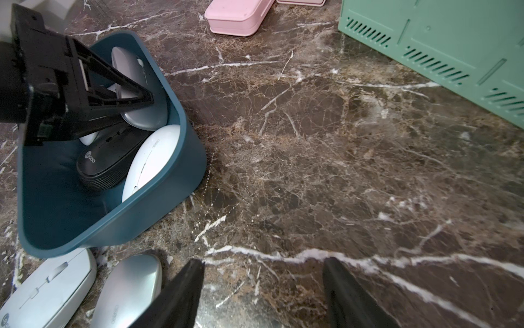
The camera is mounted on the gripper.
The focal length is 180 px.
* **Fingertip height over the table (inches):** 3
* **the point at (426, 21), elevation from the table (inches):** 2
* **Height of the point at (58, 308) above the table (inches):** 1
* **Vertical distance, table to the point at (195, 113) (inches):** 0
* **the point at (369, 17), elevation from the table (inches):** 1
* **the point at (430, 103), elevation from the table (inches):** 0
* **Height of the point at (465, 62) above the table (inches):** 1
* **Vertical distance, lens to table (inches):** 7
